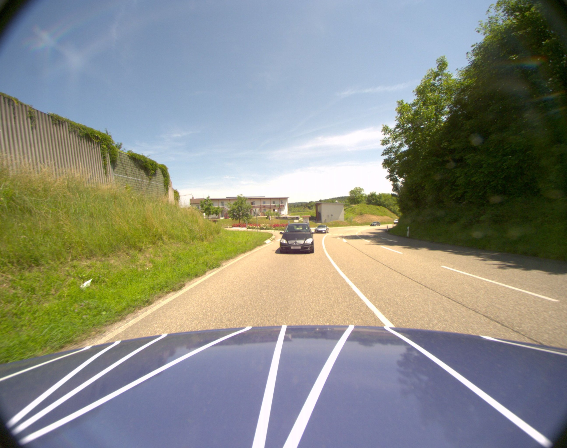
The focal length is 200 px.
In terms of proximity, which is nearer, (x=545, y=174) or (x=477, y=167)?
(x=545, y=174)

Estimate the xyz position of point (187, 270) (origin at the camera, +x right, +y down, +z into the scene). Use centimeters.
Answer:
(-325, 148, 669)

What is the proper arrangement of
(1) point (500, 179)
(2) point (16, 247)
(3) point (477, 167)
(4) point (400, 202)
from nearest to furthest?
(2) point (16, 247) → (1) point (500, 179) → (3) point (477, 167) → (4) point (400, 202)

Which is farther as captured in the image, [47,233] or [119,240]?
[119,240]

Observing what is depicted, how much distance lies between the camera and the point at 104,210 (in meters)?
7.43

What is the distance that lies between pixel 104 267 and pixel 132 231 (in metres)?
2.09

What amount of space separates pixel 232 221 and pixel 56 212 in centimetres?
5184

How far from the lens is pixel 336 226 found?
2105 inches

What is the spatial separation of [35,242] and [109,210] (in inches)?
134

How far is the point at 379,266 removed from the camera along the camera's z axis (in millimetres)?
8549

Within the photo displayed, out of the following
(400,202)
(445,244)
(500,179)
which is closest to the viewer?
(500,179)

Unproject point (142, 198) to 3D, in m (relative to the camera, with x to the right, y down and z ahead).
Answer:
(-7.24, -1.42, 10.15)

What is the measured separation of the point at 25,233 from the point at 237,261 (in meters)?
6.08

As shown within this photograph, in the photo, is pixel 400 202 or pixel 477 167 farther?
pixel 400 202

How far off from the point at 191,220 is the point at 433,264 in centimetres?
1257

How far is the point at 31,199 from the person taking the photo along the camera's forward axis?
223 inches

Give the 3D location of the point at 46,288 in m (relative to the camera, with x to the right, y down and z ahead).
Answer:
(-4.71, 1.23, 3.93)

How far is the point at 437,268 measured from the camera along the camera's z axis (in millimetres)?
8103

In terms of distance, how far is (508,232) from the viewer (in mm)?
11099

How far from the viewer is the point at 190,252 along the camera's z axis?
9.20 meters

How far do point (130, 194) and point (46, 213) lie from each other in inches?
231

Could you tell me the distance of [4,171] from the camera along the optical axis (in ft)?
20.4

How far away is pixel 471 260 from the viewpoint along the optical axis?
963 centimetres
